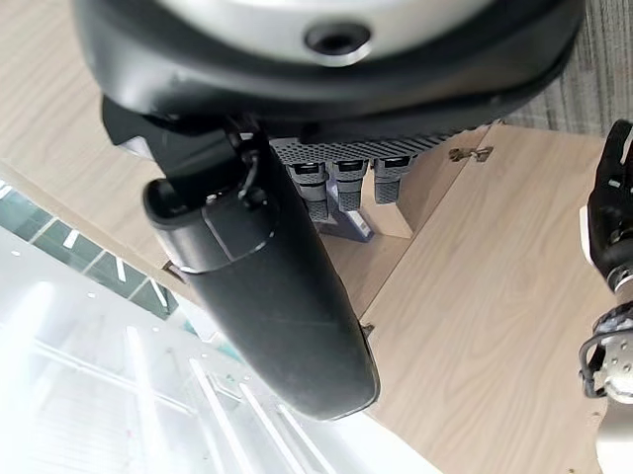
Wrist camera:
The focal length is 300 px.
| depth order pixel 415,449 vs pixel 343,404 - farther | Pixel 415,449 |
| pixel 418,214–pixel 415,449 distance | 46 centimetres |
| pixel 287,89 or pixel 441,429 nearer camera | Pixel 287,89 |
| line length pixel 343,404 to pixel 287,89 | 8 centimetres |
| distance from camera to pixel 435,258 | 62 centimetres |
